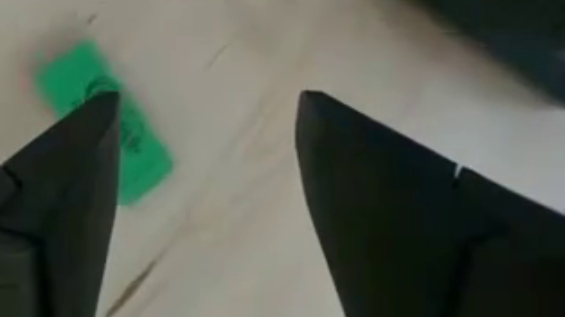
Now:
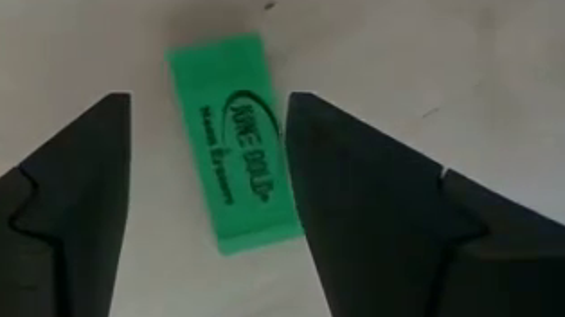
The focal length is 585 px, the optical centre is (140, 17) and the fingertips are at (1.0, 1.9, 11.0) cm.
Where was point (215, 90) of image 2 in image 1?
[75, 86]
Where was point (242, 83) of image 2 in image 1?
[92, 74]
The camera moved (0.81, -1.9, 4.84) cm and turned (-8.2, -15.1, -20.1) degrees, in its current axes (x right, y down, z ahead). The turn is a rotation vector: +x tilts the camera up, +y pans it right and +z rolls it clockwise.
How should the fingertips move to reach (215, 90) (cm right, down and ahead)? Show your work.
Match in image 1: (75, 86)
Lens distortion: small
With the camera's turn undone = (75, 86) rotated by (8.2, 15.1, 20.1) degrees = (222, 4)
Parallax in y = 4 - 90 = -86 px
Pixels from centre = 4 - 17 = -13 px
Depth = (focal length * move down - pixels from centre * move ahead) / parallax = (585 * (-1.9) - (-13) * 4.84) / (-86) = (-1111.5 - (-62.92)) / (-86) = -1048.58 / (-86) = 12.2 cm
Right of the camera = (x - centre x) * depth / focal length = (215 - 140) * 12.2 / 585 = 1.6 cm
Down from the camera = (y - centre y) * depth / focal length = (90 - 17) * 12.2 / 585 = 1.5 cm
Offset = (right, down, depth) - fingertips = (1.6, 1.5, 12.2) - (1.0, 1.9, 11.0) = (0.6, -0.4, 1.2) cm
Is that point where the fingertips would close? maybe
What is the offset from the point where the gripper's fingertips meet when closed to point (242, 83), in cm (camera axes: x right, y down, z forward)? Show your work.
Match in image 1: (92, 74)
Lens distortion: small
With the camera's turn undone = (92, 74) rotated by (8.2, 15.1, 20.1) degrees = (242, -2)
Parallax in y = -2 - 83 = -85 px
Pixels from centre = -2 - 17 = -19 px
Depth = (focal length * move down - pixels from centre * move ahead) / parallax = (585 * (-1.9) - (-19) * 4.84) / (-85) = (-1111.5 - (-91.96)) / (-85) = -1019.54 / (-85) = 12.0 cm
Right of the camera = (x - centre x) * depth / focal length = (242 - 140) * 12.0 / 585 = 2.1 cm
Down from the camera = (y - centre y) * depth / focal length = (83 - 17) * 12.0 / 585 = 1.4 cm
Offset = (right, down, depth) - fingertips = (2.1, 1.4, 12.0) - (1.0, 1.9, 11.0) = (1.1, -0.5, 1.0) cm
Is that point where the fingertips would close? maybe
